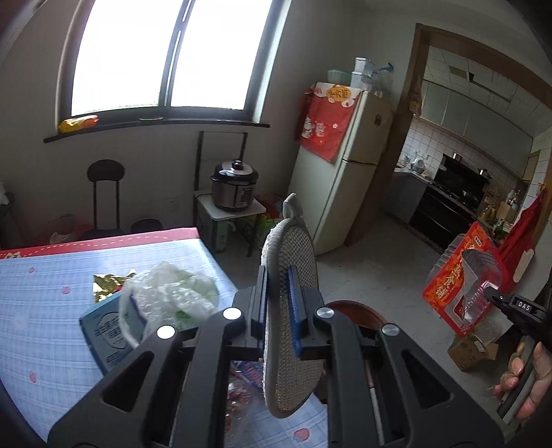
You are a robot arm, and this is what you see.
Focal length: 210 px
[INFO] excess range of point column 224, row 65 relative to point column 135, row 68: 364 millimetres
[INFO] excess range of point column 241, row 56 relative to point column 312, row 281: 1062 millimetres
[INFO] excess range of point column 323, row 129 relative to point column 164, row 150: 270 millimetres
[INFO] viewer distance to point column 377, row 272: 1803 millimetres
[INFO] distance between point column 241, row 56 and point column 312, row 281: 1672 millimetres
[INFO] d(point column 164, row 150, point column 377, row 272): 2003 millimetres
